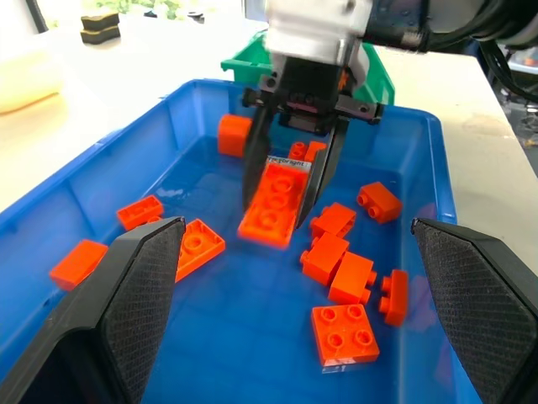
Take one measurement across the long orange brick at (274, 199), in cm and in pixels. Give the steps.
Real span: about 2.9 cm
Edges: (256, 194), (298, 206)
Span in the image = sqrt((298 - 256)^2 + (206 - 194)^2) = 44 px
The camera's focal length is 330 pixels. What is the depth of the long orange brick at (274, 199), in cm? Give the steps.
Distance = focal length * real span / span in the image = 330 * 2.9 / 44 = 21.8 cm
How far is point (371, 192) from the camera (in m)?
0.260
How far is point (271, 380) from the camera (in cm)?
17.0
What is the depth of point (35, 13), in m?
0.787
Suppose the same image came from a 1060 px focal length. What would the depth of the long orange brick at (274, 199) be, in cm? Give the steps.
Distance = focal length * real span / span in the image = 1060 * 2.9 / 44 = 69.9 cm
